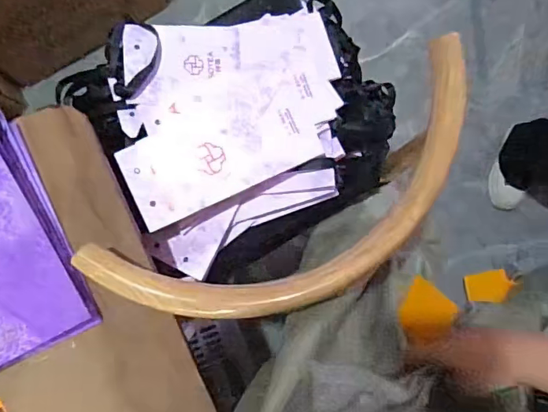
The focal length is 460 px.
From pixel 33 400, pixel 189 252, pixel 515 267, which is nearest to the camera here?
pixel 33 400

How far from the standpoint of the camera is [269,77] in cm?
66.2

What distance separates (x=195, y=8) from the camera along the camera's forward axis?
1.226 m

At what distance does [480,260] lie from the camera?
1177mm

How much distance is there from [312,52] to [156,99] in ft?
0.803

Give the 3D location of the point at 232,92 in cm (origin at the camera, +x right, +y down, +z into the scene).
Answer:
(-6.0, -16.3, 66.0)

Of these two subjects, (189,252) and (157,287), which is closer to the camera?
(157,287)

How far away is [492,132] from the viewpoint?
1.171 m

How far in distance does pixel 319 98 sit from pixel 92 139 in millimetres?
315

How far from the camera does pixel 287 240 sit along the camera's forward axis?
2.621 ft

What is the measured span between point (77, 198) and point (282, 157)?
270mm

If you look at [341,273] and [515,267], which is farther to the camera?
[515,267]

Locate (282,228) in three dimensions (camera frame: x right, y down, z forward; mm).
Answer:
(15, 39, 792)

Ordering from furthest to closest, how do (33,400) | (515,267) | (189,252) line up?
(515,267) → (189,252) → (33,400)

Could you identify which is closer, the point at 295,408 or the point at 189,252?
the point at 295,408

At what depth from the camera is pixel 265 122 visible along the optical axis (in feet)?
2.110

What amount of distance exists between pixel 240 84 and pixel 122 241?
27.6cm

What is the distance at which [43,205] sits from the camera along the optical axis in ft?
1.791

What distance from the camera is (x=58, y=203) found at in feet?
1.854

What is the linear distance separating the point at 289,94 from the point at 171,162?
0.631 feet

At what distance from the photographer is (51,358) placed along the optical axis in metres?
0.578

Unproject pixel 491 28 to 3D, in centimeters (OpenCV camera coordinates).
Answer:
(57.2, -46.7, 121.0)

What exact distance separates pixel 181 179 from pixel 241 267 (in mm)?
227
